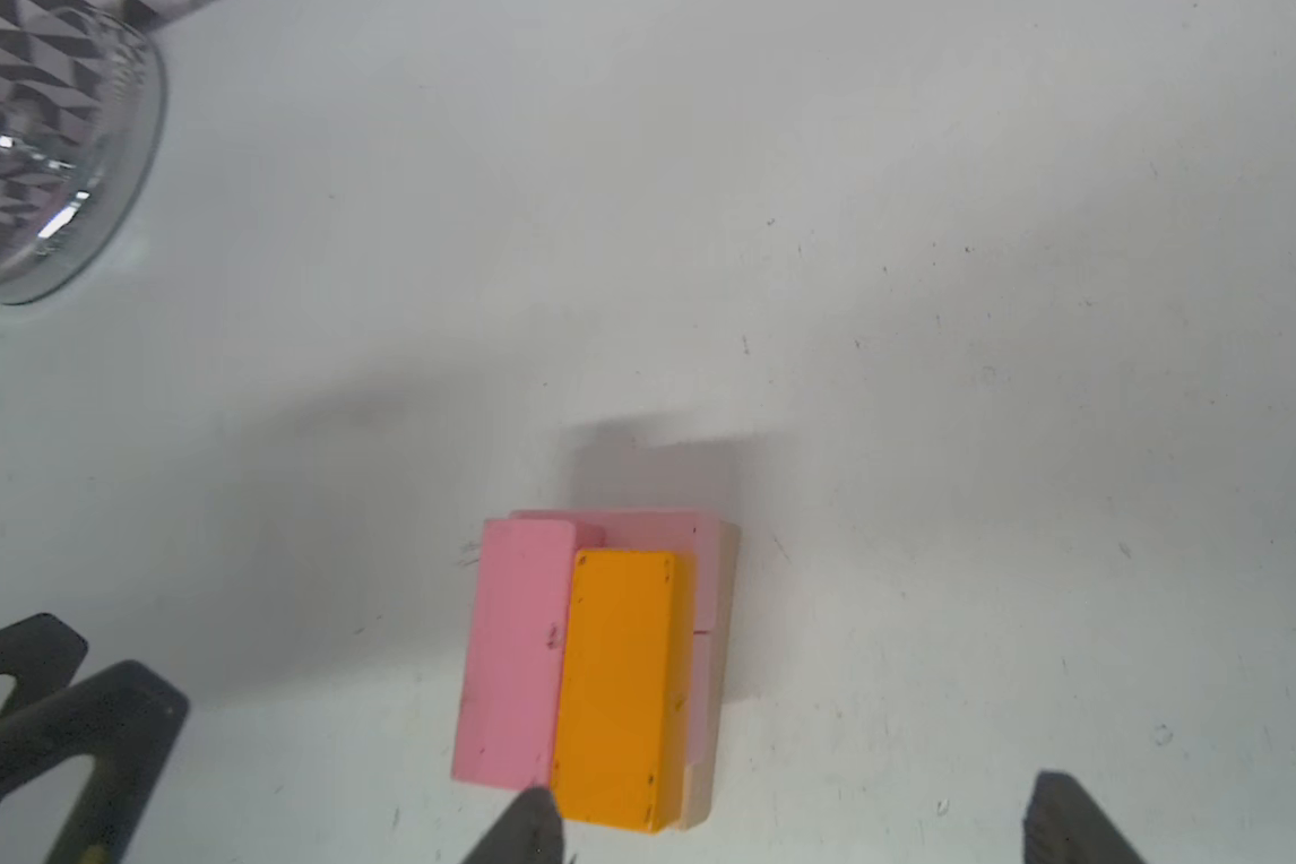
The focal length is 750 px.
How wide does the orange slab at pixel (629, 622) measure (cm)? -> 3.0
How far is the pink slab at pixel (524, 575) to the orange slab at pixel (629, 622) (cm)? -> 3.2
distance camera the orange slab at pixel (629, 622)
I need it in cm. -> 17.6
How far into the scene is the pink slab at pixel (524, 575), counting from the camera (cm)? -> 18.9
